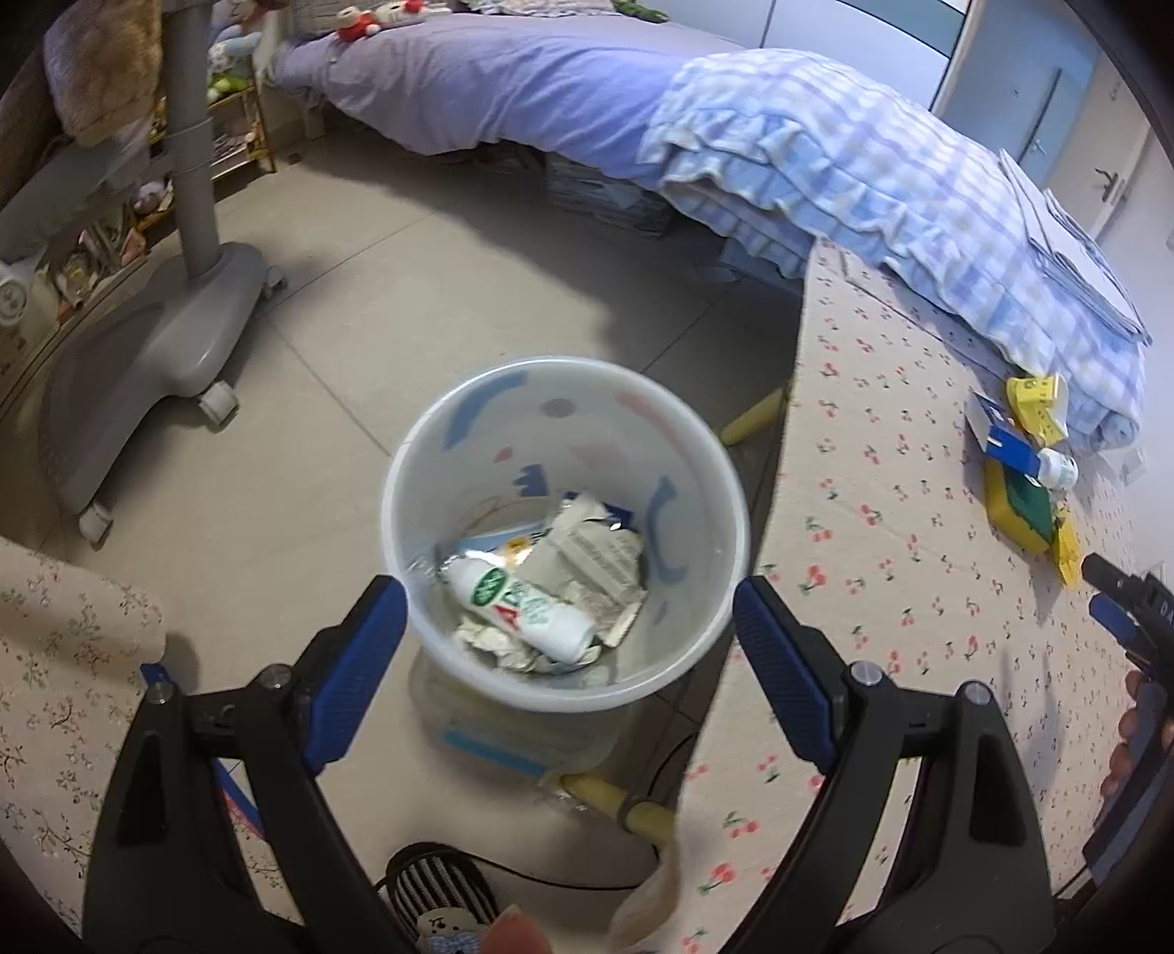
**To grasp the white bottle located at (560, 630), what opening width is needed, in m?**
approximately 0.036 meters

